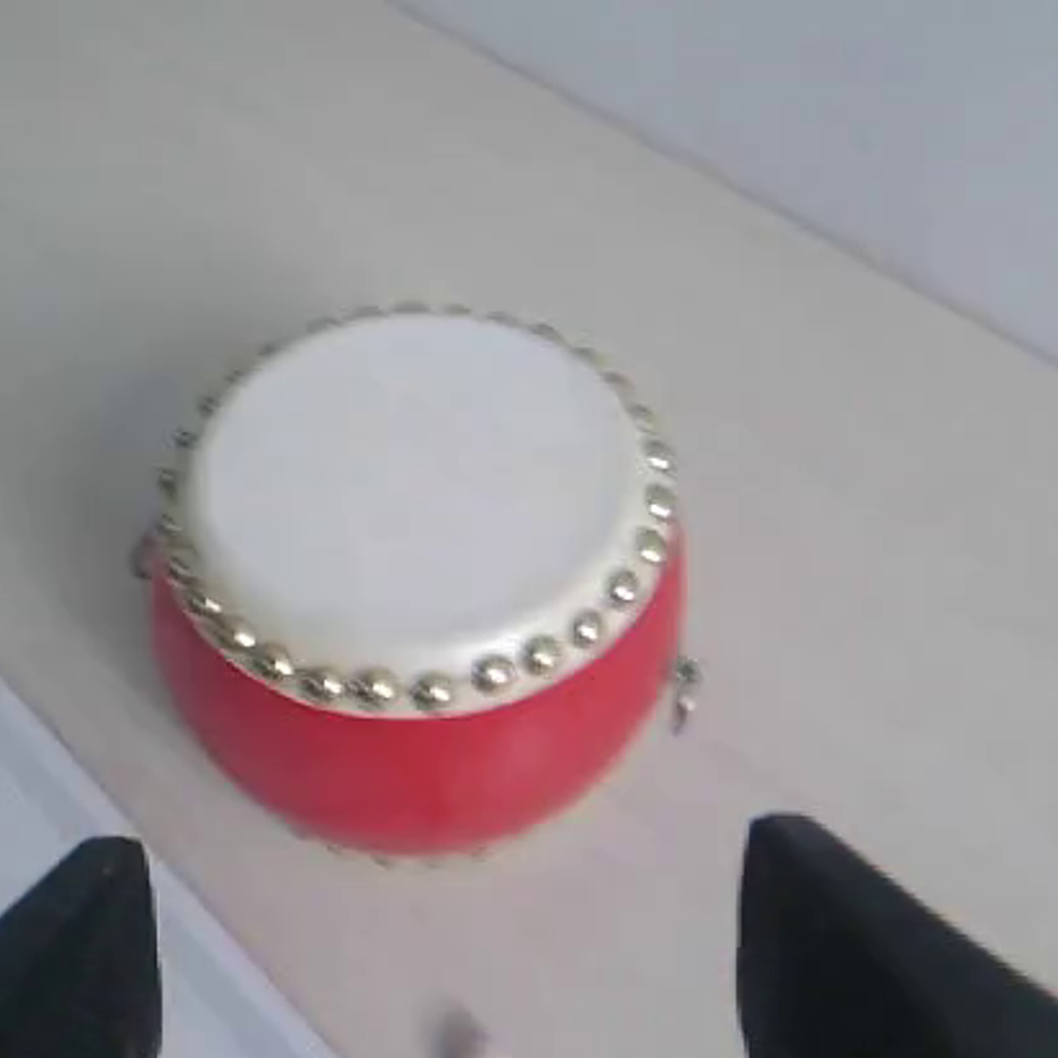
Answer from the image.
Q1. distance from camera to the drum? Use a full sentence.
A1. Measured from the camera, the drum is 27 centimetres away.

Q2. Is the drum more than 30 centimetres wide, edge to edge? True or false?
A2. false

